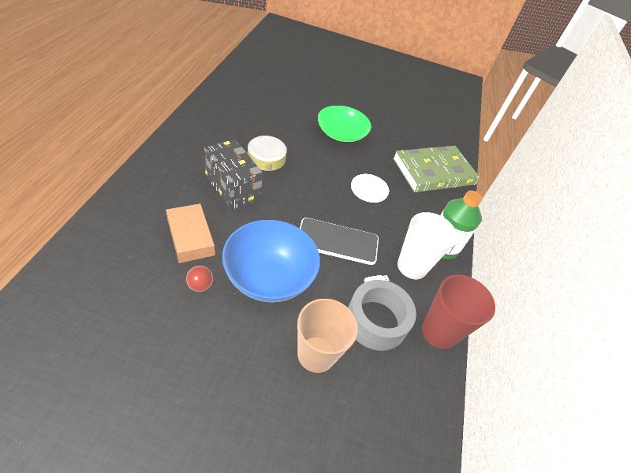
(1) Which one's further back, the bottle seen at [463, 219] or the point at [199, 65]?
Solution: point at [199, 65]
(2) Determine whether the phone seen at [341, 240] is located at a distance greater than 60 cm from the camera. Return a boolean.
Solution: true
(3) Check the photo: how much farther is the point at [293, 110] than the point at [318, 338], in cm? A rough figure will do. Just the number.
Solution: 40
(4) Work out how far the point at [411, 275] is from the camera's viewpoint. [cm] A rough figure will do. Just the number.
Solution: 79
